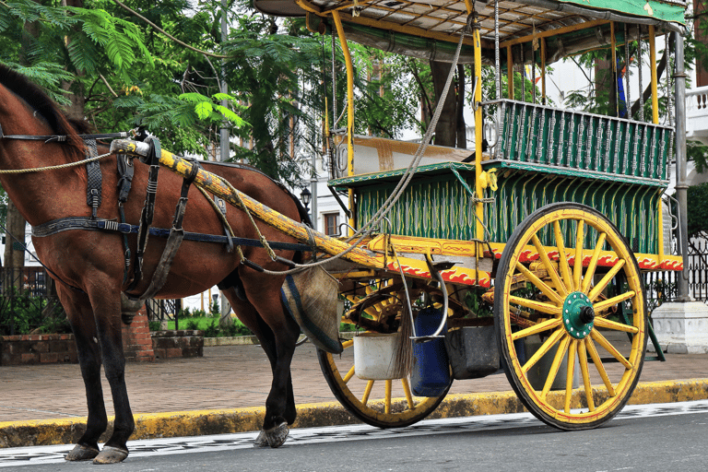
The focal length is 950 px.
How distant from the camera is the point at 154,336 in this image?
14.8 metres

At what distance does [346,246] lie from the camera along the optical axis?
19.8 feet

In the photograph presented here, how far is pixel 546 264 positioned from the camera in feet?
20.4

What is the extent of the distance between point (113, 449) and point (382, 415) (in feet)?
7.42

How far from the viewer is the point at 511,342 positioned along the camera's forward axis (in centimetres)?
580

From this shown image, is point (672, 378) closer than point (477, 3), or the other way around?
point (477, 3)

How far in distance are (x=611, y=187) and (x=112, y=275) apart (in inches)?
159

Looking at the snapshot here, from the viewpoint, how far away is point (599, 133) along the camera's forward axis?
7.20 m

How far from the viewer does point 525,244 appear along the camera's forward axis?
6.14m

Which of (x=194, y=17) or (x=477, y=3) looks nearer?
(x=477, y=3)

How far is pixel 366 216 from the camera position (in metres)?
7.50

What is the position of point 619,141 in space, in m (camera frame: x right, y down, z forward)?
(2.04, -0.73, 7.30)

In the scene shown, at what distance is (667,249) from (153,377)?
5948mm

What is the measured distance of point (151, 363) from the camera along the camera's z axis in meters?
13.3

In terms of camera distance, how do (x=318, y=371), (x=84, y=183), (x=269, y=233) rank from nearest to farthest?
1. (x=84, y=183)
2. (x=269, y=233)
3. (x=318, y=371)

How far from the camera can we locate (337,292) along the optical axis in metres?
6.30

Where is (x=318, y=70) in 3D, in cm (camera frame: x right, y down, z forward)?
(-49, -229, 1314)

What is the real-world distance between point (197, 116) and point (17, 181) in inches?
224

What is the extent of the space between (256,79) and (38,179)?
7.84 metres

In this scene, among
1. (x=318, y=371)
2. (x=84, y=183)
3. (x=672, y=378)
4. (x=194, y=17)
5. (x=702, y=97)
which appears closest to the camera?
(x=84, y=183)

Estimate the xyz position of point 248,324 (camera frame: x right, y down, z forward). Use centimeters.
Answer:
(-73, 61, 654)

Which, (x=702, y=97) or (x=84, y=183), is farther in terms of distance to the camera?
(x=702, y=97)

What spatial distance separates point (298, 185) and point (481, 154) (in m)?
9.02
